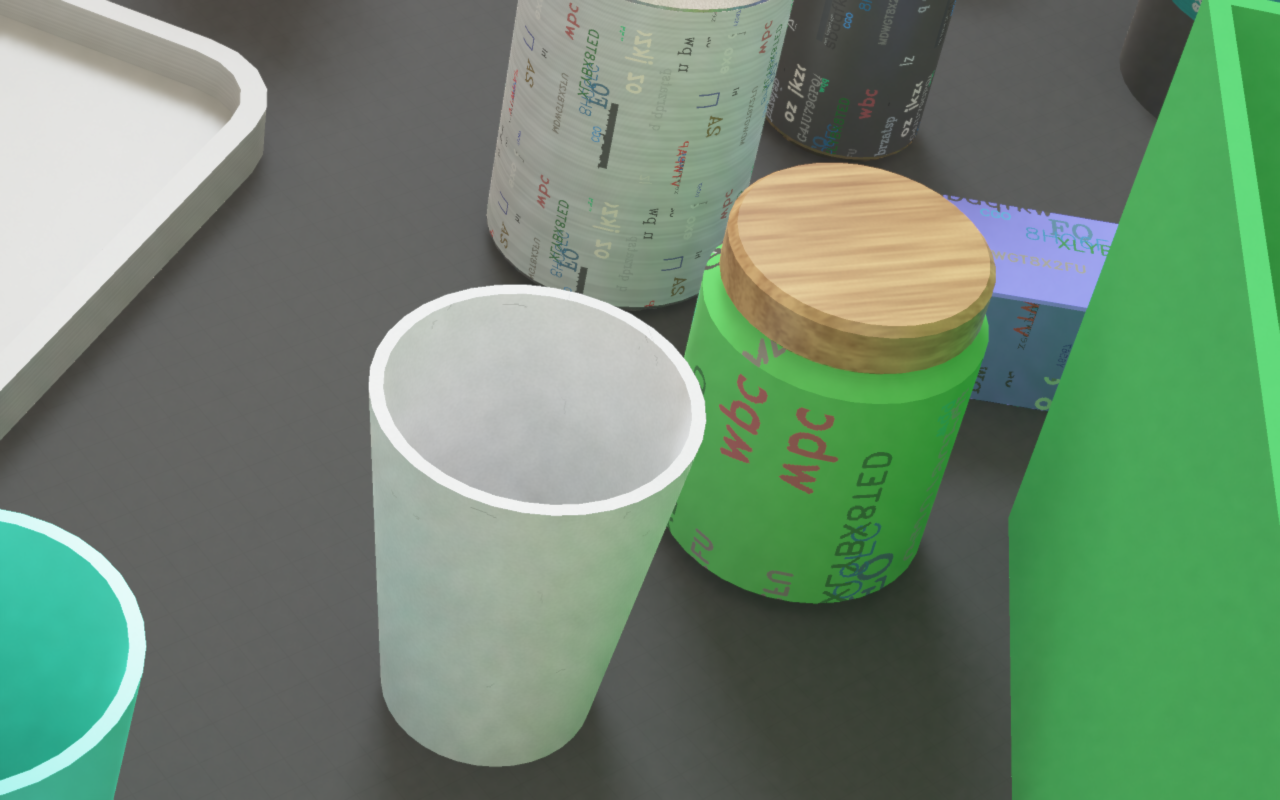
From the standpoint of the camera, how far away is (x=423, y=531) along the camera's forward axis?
503 millimetres

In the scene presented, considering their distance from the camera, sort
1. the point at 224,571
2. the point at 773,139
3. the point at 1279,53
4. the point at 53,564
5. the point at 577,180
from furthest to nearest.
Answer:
the point at 773,139 → the point at 577,180 → the point at 224,571 → the point at 1279,53 → the point at 53,564

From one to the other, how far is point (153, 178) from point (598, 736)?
0.759 feet

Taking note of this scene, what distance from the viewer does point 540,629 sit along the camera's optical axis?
1.696 ft

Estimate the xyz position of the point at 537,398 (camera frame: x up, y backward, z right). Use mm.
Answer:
(0, -554, -24)

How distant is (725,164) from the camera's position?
659 mm

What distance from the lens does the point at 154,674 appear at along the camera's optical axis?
561mm

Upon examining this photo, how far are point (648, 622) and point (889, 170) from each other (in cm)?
22.1

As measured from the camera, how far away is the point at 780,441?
1.873ft

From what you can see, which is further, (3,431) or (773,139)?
(773,139)

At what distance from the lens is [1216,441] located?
17.93 inches

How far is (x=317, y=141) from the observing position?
2.373 feet

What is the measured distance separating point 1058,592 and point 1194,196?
108mm

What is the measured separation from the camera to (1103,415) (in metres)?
0.557

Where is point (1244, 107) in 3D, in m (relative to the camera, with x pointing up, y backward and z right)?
(0.062, -0.502, 0.127)

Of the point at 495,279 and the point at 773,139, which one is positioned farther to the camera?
the point at 773,139

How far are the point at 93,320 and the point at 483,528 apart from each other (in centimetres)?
19.0
